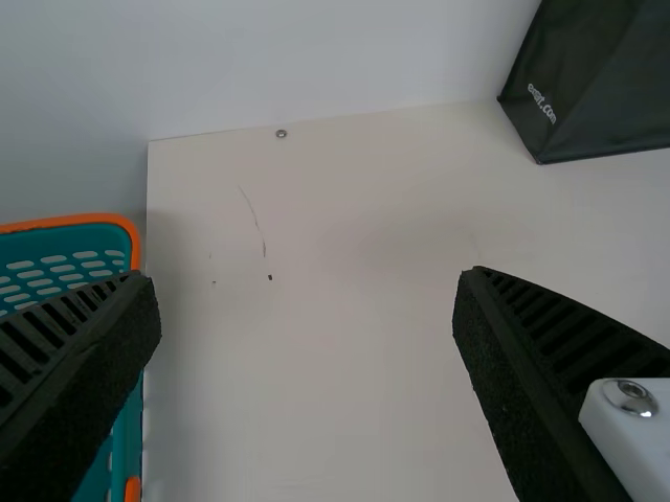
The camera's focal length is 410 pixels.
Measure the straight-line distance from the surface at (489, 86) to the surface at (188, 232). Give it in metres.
Approx. 0.440 metres
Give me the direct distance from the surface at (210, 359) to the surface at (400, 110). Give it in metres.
Approx. 0.399 metres
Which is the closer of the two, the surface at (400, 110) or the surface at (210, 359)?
The surface at (210, 359)
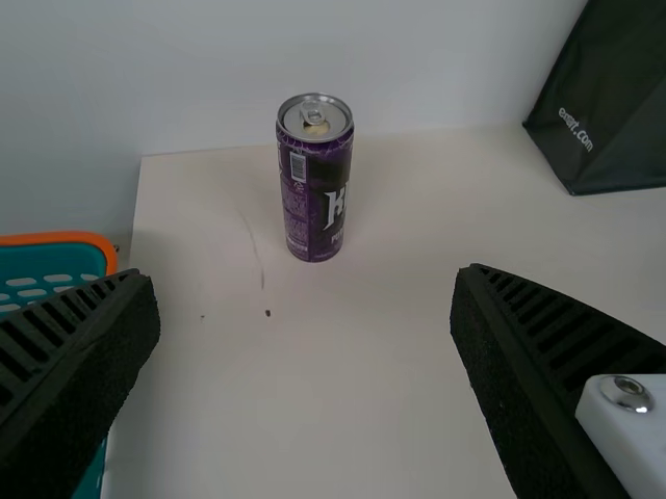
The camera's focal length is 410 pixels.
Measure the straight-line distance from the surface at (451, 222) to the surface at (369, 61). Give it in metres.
Approx. 0.190 metres
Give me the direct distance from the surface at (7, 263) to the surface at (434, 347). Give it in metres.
Approx. 0.383 metres
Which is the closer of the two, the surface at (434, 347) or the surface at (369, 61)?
The surface at (434, 347)
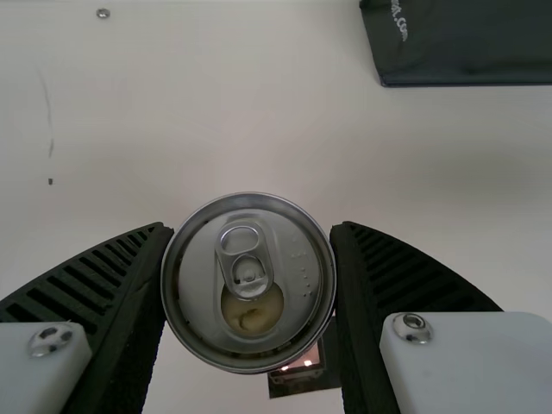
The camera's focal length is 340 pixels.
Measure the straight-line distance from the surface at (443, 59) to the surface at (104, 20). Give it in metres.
Approx. 0.381 metres
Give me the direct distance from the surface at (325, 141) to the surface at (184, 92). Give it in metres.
Approx. 0.160 metres
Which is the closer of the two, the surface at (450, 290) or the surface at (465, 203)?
The surface at (450, 290)
